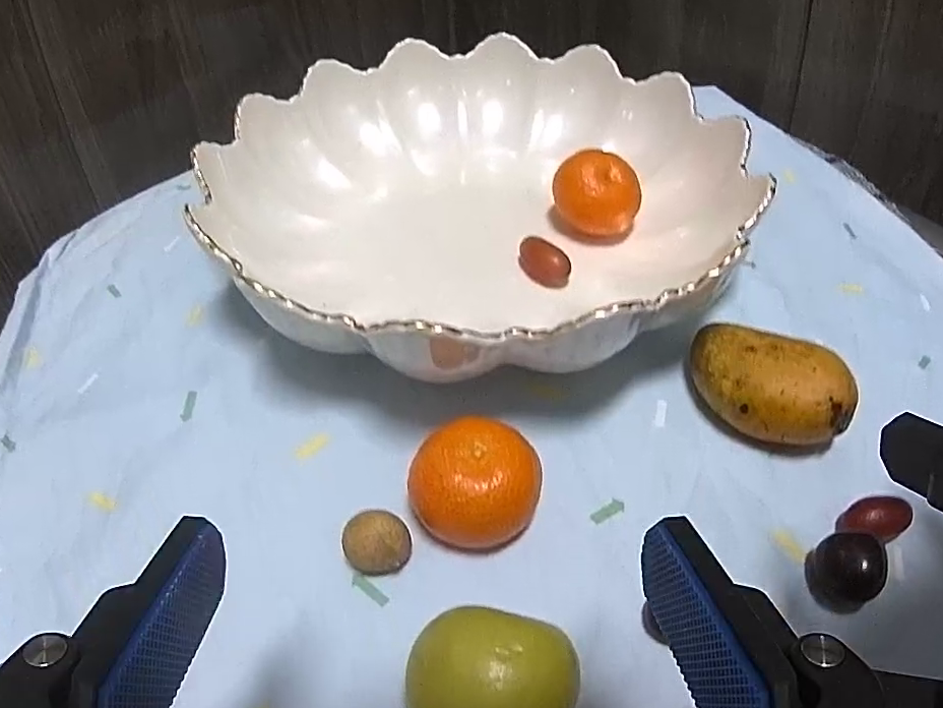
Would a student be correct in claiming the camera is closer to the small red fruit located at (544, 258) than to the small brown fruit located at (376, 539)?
no

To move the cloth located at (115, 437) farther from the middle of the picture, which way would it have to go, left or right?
left

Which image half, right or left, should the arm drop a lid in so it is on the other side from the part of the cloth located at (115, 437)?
right

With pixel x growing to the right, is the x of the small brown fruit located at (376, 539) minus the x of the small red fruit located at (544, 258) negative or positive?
negative

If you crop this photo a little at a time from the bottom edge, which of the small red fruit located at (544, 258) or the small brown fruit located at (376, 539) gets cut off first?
the small brown fruit

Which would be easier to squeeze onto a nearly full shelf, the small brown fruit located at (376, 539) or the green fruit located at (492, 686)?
the small brown fruit

